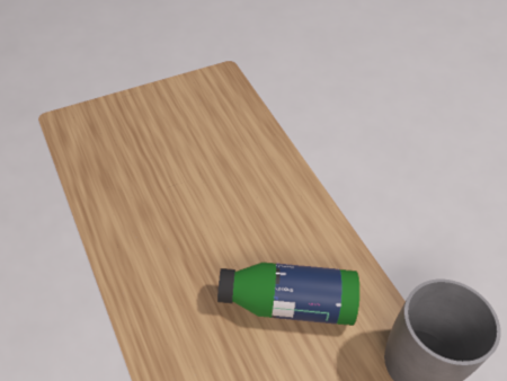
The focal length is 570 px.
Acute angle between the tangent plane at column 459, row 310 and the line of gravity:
1°
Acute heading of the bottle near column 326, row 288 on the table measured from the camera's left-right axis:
4°
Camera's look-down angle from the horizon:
51°
